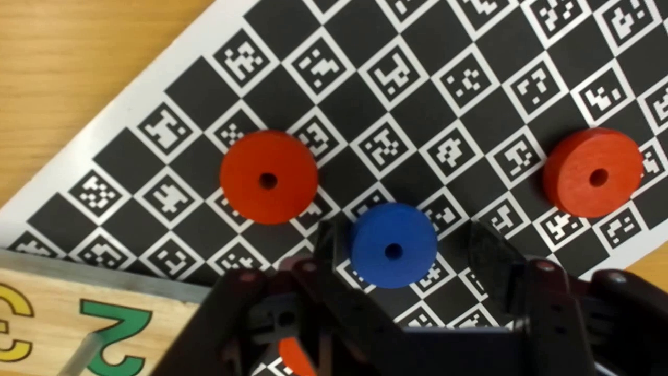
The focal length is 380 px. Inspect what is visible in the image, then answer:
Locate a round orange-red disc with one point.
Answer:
(269,178)

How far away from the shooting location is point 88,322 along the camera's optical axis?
15.6cm

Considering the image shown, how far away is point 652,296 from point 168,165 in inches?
6.47

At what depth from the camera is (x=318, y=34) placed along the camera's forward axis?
0.453 ft

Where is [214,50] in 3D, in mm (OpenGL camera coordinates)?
(-44, 50, -138)

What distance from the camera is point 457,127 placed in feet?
0.50

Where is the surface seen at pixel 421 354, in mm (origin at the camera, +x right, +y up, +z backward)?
(18, -34, -78)

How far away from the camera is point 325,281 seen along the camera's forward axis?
11.4cm

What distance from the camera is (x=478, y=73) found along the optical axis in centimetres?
14.6

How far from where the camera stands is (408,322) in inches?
7.19

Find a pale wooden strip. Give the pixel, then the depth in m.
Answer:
(58,335), 0.158 m

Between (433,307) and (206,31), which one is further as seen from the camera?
(433,307)

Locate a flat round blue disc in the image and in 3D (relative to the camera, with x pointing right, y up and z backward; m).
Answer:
(394, 245), at (0.025, -0.024, -0.164)

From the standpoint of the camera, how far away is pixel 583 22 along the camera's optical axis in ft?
0.47

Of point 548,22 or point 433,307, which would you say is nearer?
point 548,22

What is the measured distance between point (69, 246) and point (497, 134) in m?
0.18

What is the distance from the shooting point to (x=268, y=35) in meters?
0.14

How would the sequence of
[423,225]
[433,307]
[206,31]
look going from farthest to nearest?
[433,307]
[423,225]
[206,31]

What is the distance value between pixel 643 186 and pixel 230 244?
180 mm

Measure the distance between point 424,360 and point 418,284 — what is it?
0.333ft
